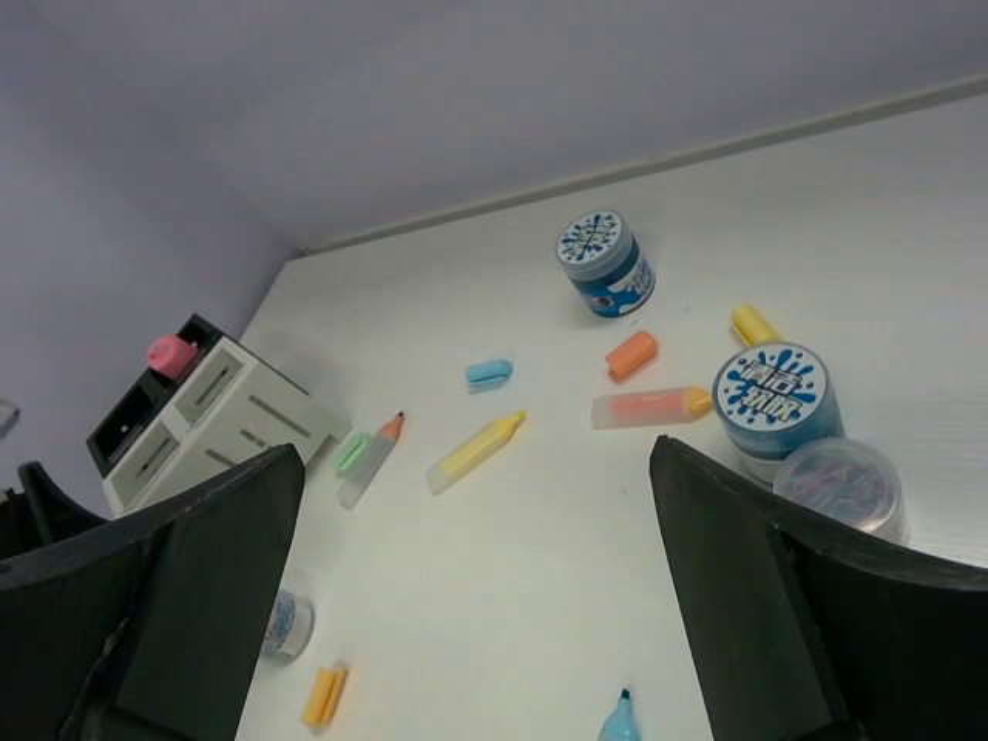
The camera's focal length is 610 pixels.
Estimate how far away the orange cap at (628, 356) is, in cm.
48.3
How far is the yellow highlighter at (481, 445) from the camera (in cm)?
53.8
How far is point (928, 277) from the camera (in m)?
0.401
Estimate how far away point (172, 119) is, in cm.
84.7
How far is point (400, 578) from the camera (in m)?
0.498
